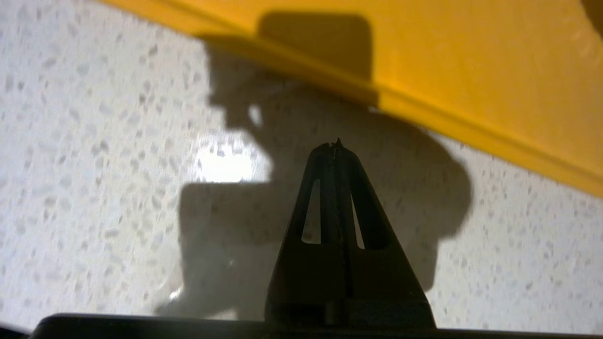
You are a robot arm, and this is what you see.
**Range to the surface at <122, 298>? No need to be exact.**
approximately 6 inches

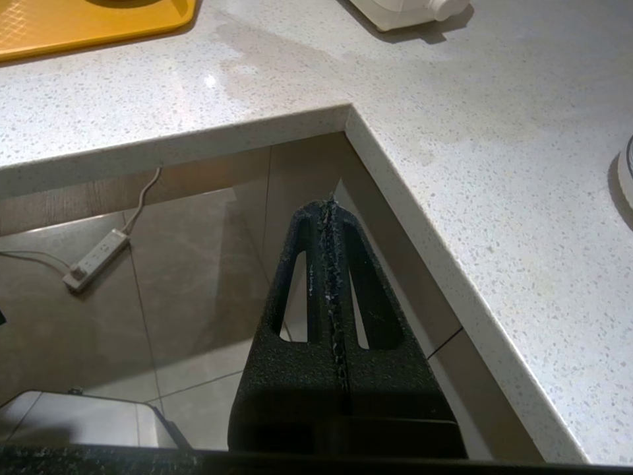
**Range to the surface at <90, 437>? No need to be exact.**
approximately 29 inches

